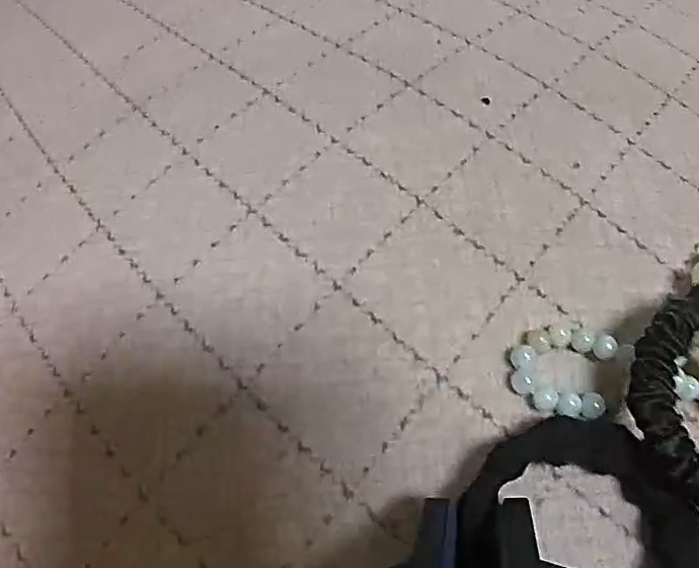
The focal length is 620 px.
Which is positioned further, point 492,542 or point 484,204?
point 484,204

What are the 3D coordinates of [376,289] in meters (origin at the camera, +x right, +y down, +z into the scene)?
(0.007, 0.001, 0.152)

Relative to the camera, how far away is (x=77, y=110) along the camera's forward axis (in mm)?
206

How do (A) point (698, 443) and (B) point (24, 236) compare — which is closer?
(A) point (698, 443)

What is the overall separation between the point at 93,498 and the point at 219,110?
0.125 m

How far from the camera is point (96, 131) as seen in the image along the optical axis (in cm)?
19.8

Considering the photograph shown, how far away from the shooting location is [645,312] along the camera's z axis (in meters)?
0.144

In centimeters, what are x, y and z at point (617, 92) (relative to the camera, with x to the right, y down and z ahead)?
(8.9, -6.9, 19.4)

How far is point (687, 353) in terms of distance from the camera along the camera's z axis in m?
0.123

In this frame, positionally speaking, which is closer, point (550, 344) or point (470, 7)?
point (550, 344)

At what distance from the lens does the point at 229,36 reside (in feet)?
0.736

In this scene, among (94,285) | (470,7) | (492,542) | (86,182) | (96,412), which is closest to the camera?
(492,542)

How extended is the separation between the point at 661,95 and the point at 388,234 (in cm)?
11.6

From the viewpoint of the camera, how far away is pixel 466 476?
12.5 cm

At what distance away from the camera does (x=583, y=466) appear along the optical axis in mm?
123

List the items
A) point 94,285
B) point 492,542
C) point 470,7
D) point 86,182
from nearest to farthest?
point 492,542 → point 94,285 → point 86,182 → point 470,7

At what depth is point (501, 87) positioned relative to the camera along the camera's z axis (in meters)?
0.195

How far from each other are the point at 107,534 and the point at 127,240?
80mm

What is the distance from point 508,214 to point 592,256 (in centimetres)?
2.5

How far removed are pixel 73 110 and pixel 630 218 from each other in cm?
19.2

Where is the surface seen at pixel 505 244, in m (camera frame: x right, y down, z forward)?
(0.040, -0.010, 0.158)

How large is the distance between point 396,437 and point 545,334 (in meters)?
0.043

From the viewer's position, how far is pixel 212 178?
17.8cm
